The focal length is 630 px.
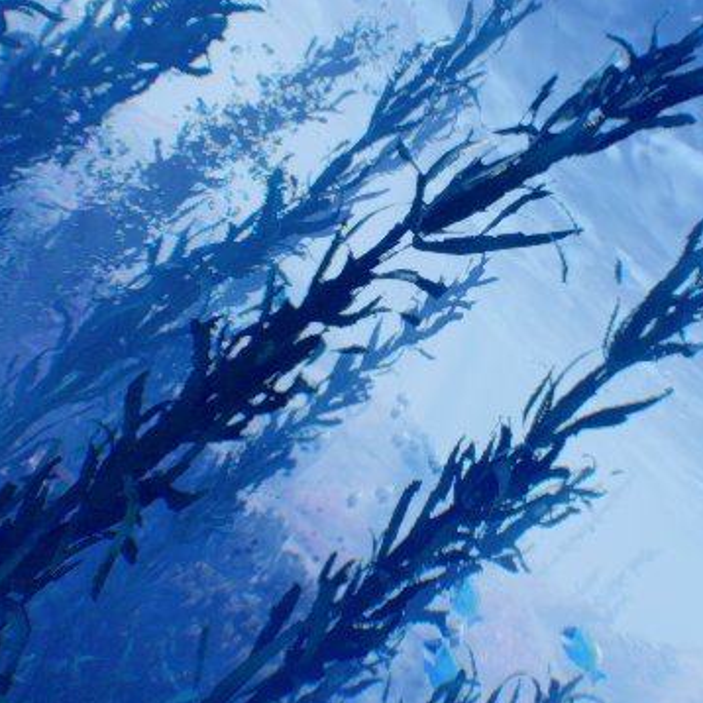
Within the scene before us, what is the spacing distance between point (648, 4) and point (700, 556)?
6091 centimetres

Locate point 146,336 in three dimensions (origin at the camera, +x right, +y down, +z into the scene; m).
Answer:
(-1.96, -0.22, 6.70)

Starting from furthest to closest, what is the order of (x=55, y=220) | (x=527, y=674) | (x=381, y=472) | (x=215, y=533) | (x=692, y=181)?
(x=381, y=472) → (x=527, y=674) → (x=55, y=220) → (x=692, y=181) → (x=215, y=533)

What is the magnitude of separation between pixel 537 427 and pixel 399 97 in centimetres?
356

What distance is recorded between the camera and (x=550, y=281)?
31219mm

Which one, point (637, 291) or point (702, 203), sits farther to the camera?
point (637, 291)

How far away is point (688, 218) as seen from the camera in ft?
48.3

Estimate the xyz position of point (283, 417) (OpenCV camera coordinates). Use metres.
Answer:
(-2.06, 1.97, 22.38)

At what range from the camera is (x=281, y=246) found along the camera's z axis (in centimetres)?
669

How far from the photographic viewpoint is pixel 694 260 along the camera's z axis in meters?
4.18

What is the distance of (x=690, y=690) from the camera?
22932 mm

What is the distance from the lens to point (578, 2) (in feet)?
39.2

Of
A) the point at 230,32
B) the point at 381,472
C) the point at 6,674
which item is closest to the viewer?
the point at 6,674

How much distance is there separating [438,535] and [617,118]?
309 cm

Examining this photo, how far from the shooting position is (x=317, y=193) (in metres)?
6.42

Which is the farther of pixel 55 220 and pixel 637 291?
pixel 637 291

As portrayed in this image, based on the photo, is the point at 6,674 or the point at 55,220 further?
the point at 55,220

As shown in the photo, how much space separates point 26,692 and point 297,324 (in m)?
4.73

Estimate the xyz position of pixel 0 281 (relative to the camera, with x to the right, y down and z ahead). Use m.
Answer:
(-4.73, -1.09, 9.56)

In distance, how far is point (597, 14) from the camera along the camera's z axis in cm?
1167

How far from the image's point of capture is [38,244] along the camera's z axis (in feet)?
34.7

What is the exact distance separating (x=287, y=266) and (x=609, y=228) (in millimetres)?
17445

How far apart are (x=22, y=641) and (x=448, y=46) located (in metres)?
5.69
